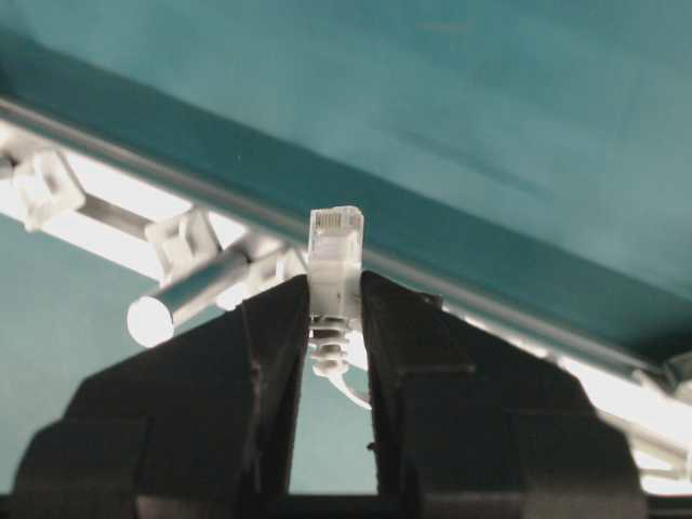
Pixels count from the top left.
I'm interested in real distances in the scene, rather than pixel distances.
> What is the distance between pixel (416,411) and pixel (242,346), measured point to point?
1.2 in
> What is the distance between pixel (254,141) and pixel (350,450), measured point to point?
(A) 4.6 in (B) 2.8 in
A
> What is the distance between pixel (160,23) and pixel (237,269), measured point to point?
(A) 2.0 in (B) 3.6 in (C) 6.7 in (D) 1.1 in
B
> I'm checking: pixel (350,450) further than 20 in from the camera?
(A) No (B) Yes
A
